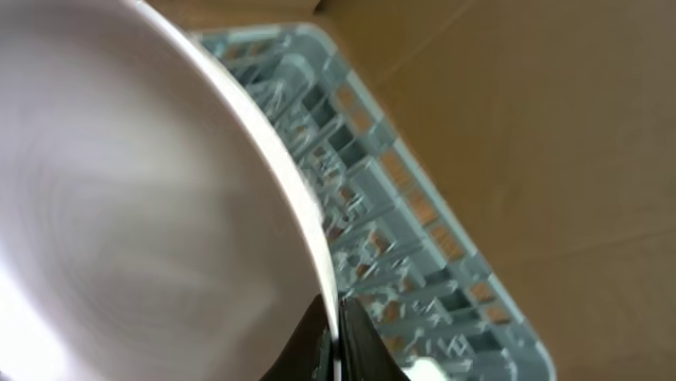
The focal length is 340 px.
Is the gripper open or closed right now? It looks closed on the pale object's rim.
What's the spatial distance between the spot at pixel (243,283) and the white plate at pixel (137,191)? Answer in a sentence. They're about 0.05m apart.
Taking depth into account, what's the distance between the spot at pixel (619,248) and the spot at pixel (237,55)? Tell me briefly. 0.53m
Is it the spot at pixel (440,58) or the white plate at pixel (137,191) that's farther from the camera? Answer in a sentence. The spot at pixel (440,58), it's more distant.
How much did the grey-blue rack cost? The photo doesn't show its price, so I can't tell.
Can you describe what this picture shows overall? A large, pale, round-edged object, likely a plate or bowl, fills the left side of the view very close to the camera. Behind it is a grey-blue rack with an open lattice of slots, set against a plain brown surface. Dark gripper tips show at the bottom edge, and the picture is somewhat blurry.
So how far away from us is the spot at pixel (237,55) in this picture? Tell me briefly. 0.34m.
